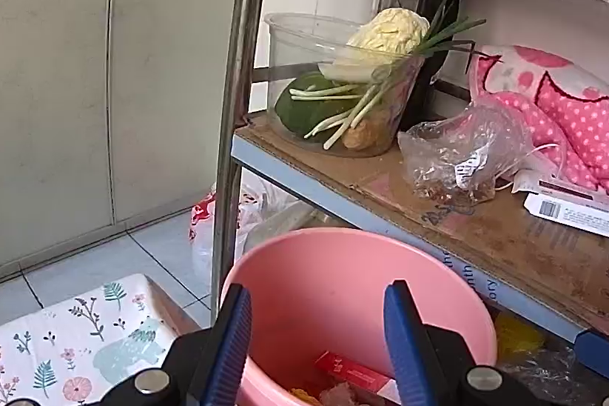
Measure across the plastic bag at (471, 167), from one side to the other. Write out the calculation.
True size ≈ 11.3 cm
Edges: (453, 116), (483, 201)
Size in pixels = √((483 - 453)² + (201 - 116)²) = 90 px
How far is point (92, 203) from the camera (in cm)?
102.9
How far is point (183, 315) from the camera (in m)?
0.36
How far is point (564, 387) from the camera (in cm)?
56.0
